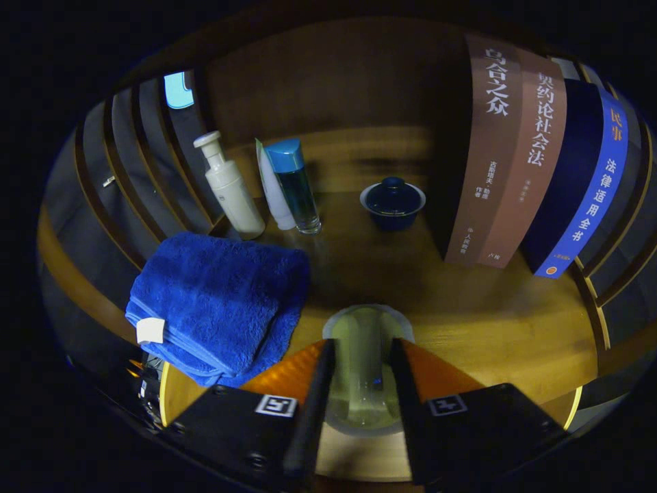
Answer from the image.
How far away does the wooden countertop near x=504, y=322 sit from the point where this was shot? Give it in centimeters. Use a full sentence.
Measured from the camera, the wooden countertop near x=504, y=322 is 14.7 cm away.
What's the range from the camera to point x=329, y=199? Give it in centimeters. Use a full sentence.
Judging by eye, point x=329, y=199 is 34.2 cm from the camera.
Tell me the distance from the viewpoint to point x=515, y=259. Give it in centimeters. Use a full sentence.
The distance from the camera to point x=515, y=259 is 19.0 cm.
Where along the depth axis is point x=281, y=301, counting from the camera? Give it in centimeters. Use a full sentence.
The z-distance from the camera to point x=281, y=301 is 18.0 cm.
